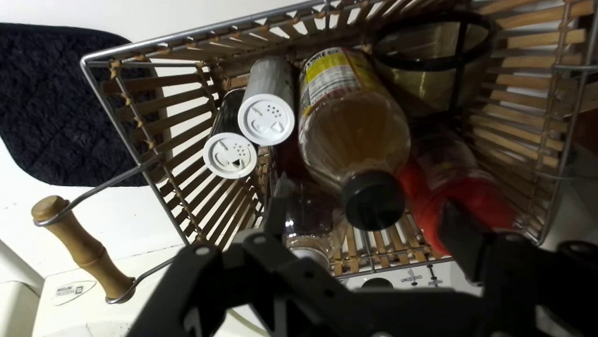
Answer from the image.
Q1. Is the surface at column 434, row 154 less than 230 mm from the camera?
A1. no

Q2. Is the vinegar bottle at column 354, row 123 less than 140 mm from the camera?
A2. no

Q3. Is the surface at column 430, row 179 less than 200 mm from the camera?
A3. no

